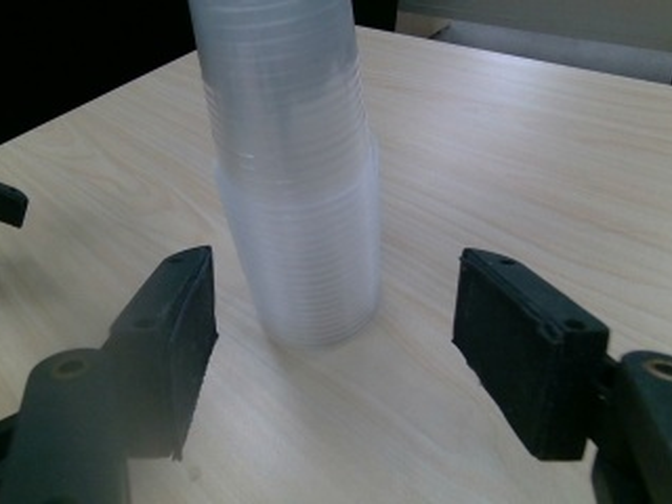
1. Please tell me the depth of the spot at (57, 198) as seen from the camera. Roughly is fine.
Around 36 centimeters.
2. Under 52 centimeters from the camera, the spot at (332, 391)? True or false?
True.
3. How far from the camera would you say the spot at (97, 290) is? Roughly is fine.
Around 28 centimeters.
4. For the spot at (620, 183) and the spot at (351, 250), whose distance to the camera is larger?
The spot at (620, 183).
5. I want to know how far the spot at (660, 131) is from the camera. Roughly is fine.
Around 35 centimeters.
